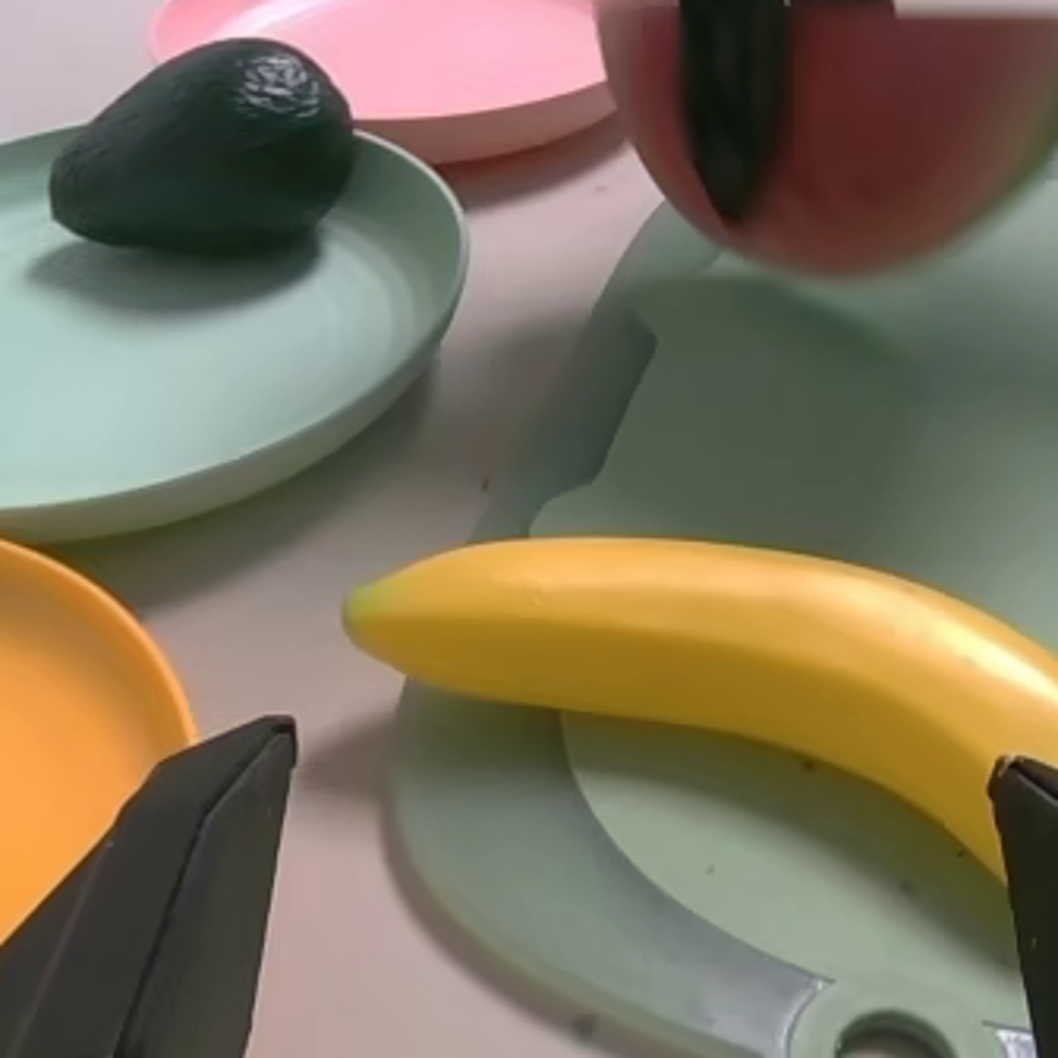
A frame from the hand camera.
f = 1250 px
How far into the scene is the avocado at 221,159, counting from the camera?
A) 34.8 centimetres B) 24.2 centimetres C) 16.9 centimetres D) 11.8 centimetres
A
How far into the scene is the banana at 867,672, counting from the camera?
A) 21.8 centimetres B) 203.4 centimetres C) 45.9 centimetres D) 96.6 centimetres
A
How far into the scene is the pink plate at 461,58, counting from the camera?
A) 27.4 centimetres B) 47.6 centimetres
B
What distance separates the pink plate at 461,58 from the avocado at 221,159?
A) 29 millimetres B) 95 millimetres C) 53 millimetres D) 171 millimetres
D
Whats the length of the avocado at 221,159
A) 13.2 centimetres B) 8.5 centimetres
B
